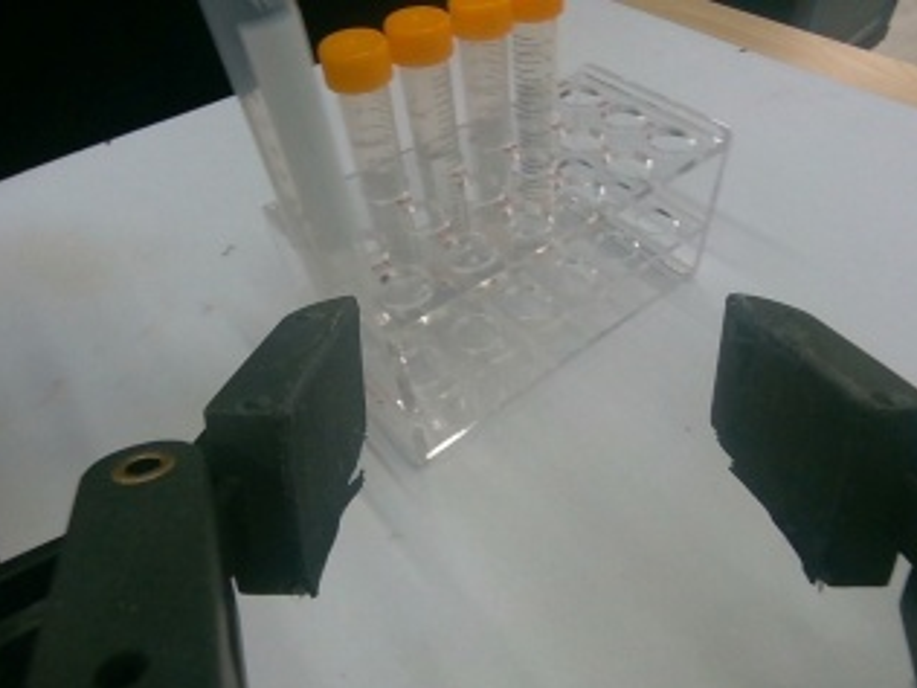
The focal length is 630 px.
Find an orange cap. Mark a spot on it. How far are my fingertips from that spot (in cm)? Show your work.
Where the fingertips would meet: pixel (545, 385), depth ~ 11.2 cm
Orange cap: pixel (416, 30), depth ~ 19.2 cm
Forward = object depth - fingertip depth = 19.2 - 11.2 = 8.0 cm
Right of the fingertips ~ -3.3 cm
Down from the fingertips ~ -10.3 cm
Straight-line distance = sqrt(forward**2 + right**2 + down**2) = sqrt(8.0**2 + (-3.3)**2 + (-10.3)**2) = 13.5 cm
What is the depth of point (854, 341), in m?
0.259
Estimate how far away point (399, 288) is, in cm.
19.2
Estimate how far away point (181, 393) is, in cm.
25.6
